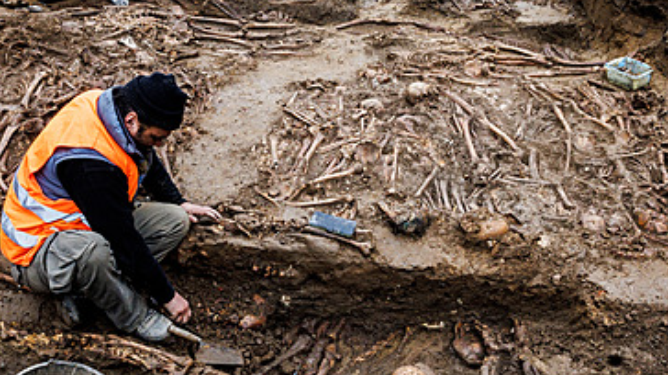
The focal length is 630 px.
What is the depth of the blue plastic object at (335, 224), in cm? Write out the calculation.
Opposite edges: (309, 217), (356, 231)
True size ≈ 36.4 cm
Apparent size = √((356 − 309)² + (231 − 217)²) = 49 px
Distance from the camera = focal length × true size ÷ apparent size = 630 × 36.4 ÷ 49 = 468.0 cm
